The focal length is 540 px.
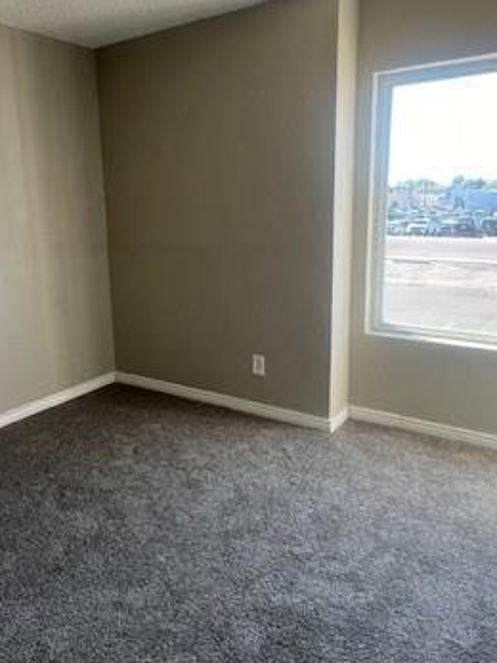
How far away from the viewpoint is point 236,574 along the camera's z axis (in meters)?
2.04

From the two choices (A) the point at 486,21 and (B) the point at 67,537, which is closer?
(B) the point at 67,537

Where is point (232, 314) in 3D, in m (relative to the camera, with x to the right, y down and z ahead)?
(-0.12, -0.11, 3.47)

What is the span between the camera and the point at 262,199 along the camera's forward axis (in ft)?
10.5

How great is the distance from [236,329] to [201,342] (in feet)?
1.01

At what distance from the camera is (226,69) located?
315 centimetres

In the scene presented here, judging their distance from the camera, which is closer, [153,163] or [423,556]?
[423,556]

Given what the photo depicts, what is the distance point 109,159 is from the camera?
3.77 metres

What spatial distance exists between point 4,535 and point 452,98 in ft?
10.0

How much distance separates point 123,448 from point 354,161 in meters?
2.09

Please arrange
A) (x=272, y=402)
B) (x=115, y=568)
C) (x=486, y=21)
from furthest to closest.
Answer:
(x=272, y=402)
(x=486, y=21)
(x=115, y=568)

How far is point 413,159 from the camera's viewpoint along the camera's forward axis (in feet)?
10.0

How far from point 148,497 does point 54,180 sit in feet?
7.18

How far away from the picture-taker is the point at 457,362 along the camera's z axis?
3085 millimetres

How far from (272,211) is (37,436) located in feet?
6.34

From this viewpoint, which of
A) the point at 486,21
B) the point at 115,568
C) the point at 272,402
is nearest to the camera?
the point at 115,568

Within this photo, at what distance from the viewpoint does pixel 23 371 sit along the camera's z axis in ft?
11.4

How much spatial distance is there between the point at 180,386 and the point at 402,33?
8.31 ft

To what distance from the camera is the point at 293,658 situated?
5.52 feet

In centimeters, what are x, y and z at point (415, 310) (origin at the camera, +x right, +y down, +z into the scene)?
(96, -13, 324)

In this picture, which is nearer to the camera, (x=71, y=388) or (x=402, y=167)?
(x=402, y=167)

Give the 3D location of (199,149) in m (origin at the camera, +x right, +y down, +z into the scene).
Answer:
(-0.32, -1.14, 3.36)

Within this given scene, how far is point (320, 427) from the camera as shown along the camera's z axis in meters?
3.26
